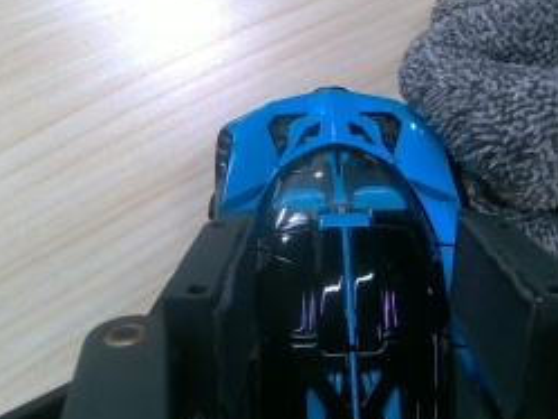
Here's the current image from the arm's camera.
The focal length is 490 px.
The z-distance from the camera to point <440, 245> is 10.1 centimetres.
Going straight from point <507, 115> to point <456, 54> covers 2.5 centimetres.
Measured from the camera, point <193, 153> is 16.6 centimetres away.
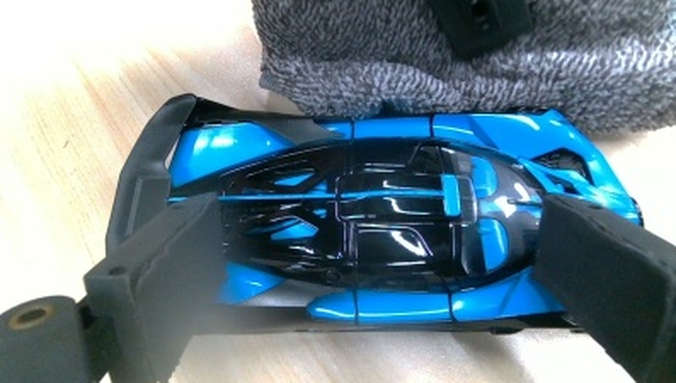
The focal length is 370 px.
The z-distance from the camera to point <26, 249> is 13.2 centimetres.
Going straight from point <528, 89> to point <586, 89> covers 1.8 centimetres.
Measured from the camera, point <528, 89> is 11.7 centimetres away.
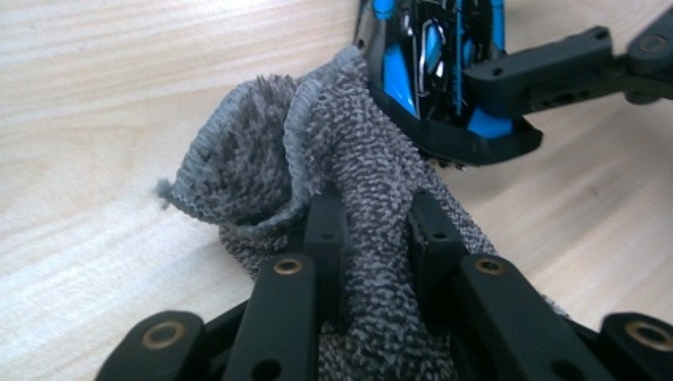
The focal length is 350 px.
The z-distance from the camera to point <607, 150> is 17.5 centimetres.
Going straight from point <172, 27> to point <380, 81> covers 9.3 centimetres.
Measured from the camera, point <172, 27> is 14.0 centimetres away.
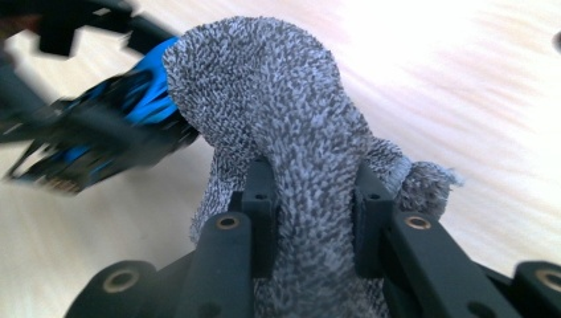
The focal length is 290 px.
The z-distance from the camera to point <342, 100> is 8.4 centimetres.
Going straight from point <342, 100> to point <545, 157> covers 20.0 centimetres.
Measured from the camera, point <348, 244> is 7.9 centimetres away.
